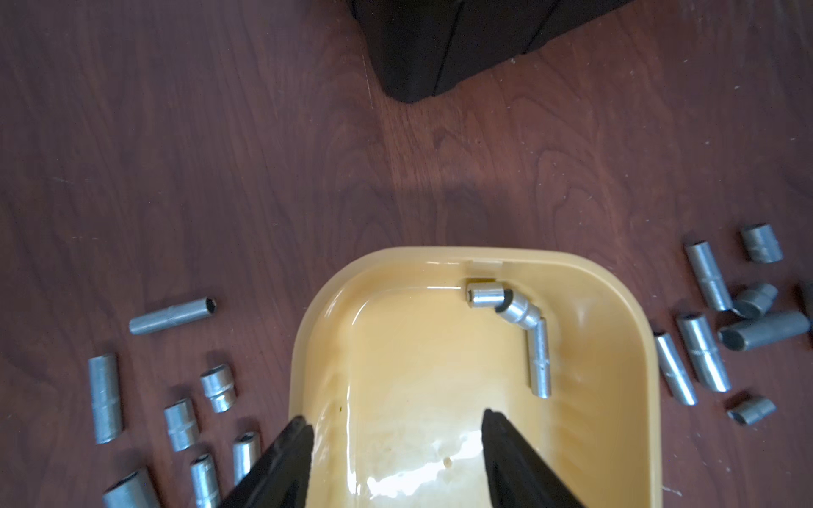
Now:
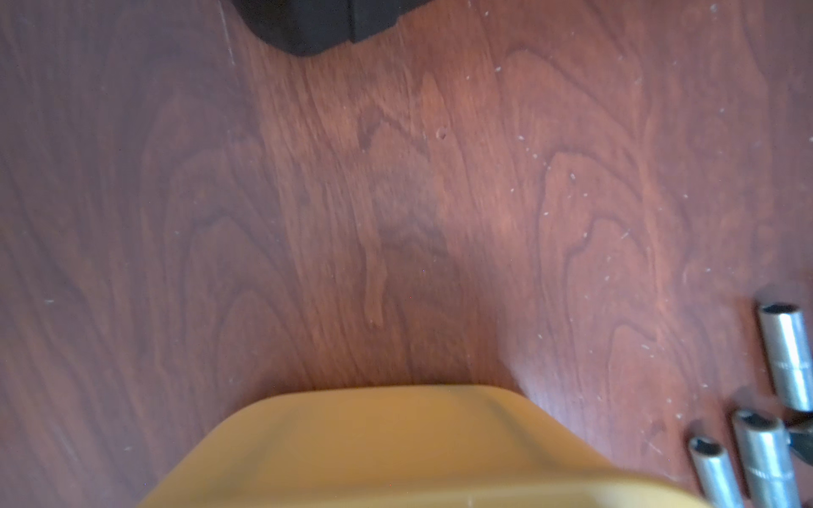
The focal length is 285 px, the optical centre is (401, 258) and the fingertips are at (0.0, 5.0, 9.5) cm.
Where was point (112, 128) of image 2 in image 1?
[313, 139]
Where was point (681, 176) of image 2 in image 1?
[622, 164]
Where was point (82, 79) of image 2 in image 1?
[301, 116]
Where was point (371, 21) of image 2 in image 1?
[444, 86]
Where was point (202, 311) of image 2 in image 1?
[349, 232]
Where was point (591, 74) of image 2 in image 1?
[562, 109]
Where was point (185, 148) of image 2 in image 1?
[346, 148]
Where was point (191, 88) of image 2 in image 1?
[351, 120]
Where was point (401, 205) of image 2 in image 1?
[456, 178]
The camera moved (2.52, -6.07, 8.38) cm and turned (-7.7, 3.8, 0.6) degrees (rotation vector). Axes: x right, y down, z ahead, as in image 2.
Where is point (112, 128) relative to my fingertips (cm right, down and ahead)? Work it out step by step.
In image 1: (313, 139)
Lens distortion: small
Corrected for the turn = (313, 139) rotated by (7.7, -3.8, -0.6) degrees = (283, 89)
Parallax in x = 283 - 112 = 171 px
Pixels from centre = 283 - 401 = -118 px
Depth = (focal length · move right - pixels from centre · move ahead) / parallax = (285 · 2.52 - (-118) · 8.38) / 171 = (718.2 - (-988.84)) / 171 = 1707.04 / 171 = 10.0 cm
Right of the camera ≈ -10.2 cm
Down from the camera ≈ -4.3 cm
Offset = (right, down, depth) - fingertips = (-10.2, -4.3, 10.0) - (0.0, 5.0, 9.5) = (-10.2, -9.3, 0.5) cm
If I closed now, would that point be between the fingertips? no
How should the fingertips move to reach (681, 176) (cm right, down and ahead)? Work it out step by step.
In image 1: (622, 164)
Lens distortion: small
Corrected for the turn = (622, 164) rotated by (7.7, -3.8, -0.6) degrees = (603, 123)
Parallax in x = 603 - 681 = -78 px
Pixels from centre = 603 - 401 = 202 px
Depth = (focal length · move right - pixels from centre · move ahead) / parallax = (285 · 2.52 - 202 · 8.38) / (-78) = (718.2 - 1692.76) / (-78) = -974.56 / (-78) = 12.5 cm
Right of the camera ≈ 12.3 cm
Down from the camera ≈ -3.4 cm
Offset = (right, down, depth) - fingertips = (12.3, -3.4, 12.5) - (0.0, 5.0, 9.5) = (12.3, -8.4, 3.0) cm
If I closed now, would that point be between the fingertips? no
